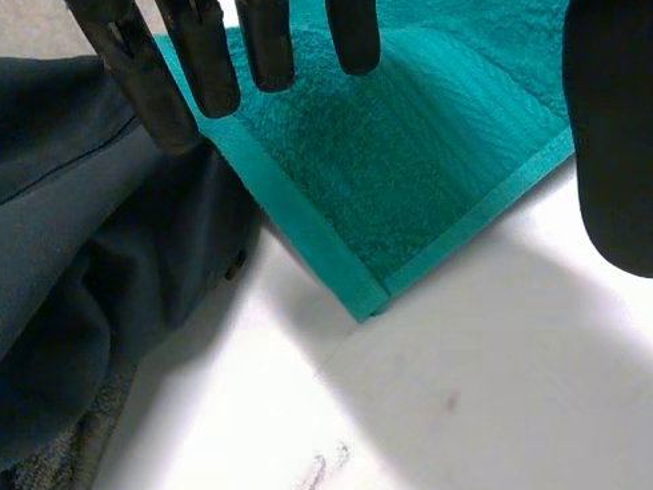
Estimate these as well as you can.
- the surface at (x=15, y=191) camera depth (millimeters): 215
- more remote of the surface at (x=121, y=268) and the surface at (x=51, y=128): surface at (x=51, y=128)
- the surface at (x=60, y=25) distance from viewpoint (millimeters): 579
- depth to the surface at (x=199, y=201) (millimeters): 226
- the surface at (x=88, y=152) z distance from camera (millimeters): 237
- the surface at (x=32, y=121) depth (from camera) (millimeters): 236
